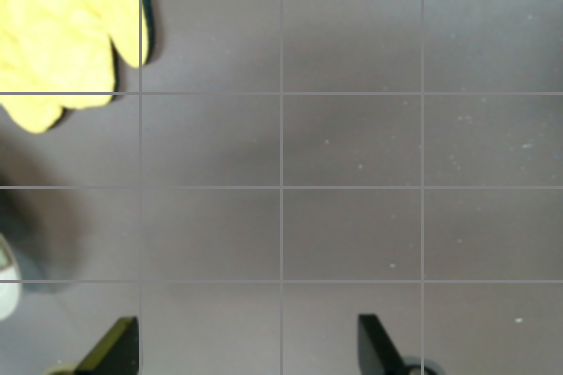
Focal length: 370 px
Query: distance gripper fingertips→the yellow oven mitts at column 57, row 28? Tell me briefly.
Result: My estimate: 38.9 centimetres.
